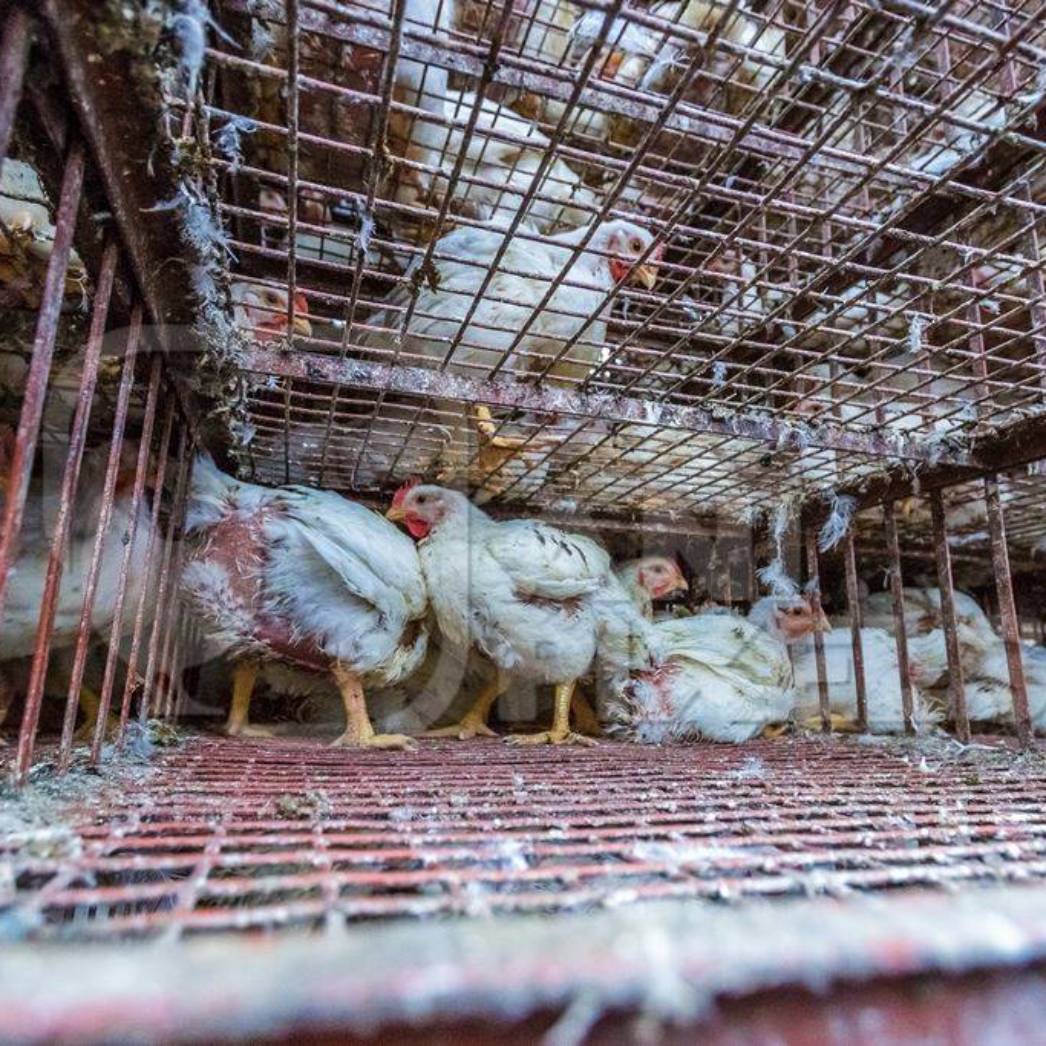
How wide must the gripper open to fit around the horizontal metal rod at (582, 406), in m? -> 0.020
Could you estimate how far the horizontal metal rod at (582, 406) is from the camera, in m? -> 0.881
